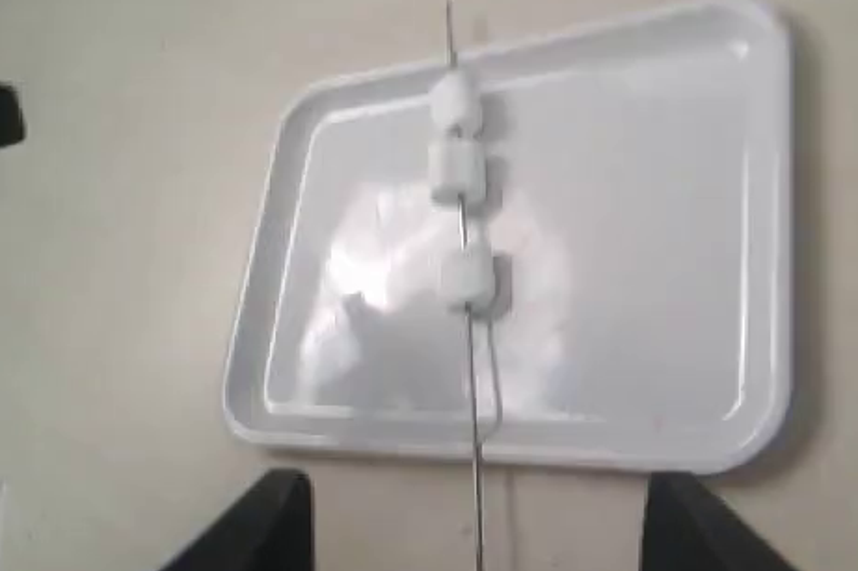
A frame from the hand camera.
Input: How far is the skewer located at (479, 536) from the end effector fingertips?
Output: 24 centimetres.
